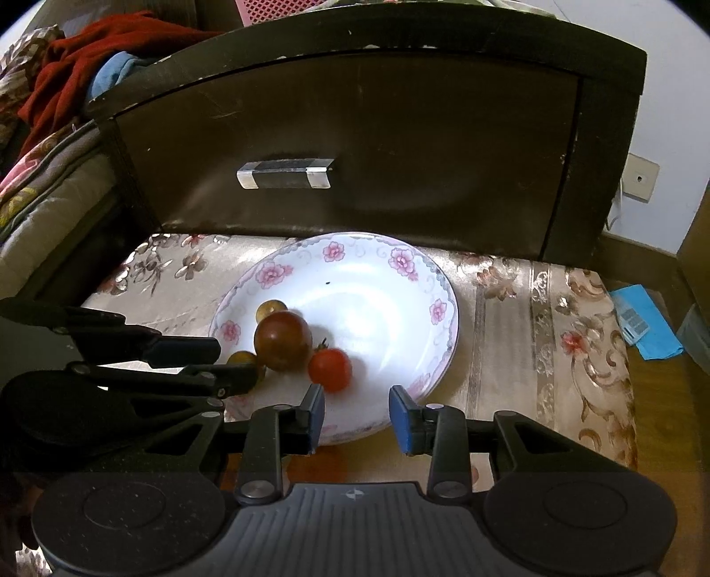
Pick the nearer of the large dark red tomato near (283,340) and the white floral plate.
=> The large dark red tomato sits closer.
How wide should I open the fingers to get around the small red tomato near (329,369)? In mm, please.
=> Approximately 28mm.
Looking at the picture, what's the actual width of the large dark red tomato near (283,340)? In mm, please.
=> Somewhere near 40mm.
the depth at the floral tablecloth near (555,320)? In mm, please.
=> Roughly 229mm from the viewpoint.
